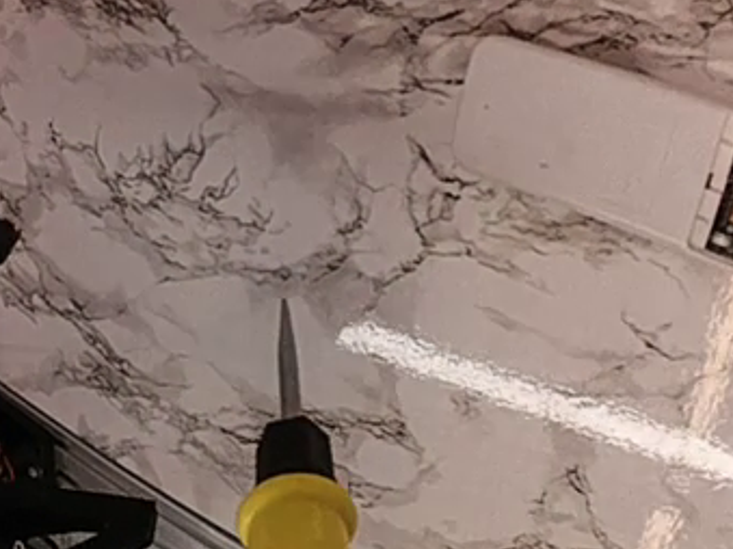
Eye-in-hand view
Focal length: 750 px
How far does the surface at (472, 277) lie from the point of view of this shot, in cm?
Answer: 31.3
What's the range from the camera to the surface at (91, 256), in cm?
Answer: 45.5
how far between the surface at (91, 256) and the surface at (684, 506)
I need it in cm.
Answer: 37.0
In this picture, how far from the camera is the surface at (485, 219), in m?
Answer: 0.304
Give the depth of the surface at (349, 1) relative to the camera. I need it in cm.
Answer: 31.7
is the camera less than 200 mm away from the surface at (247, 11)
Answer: nope
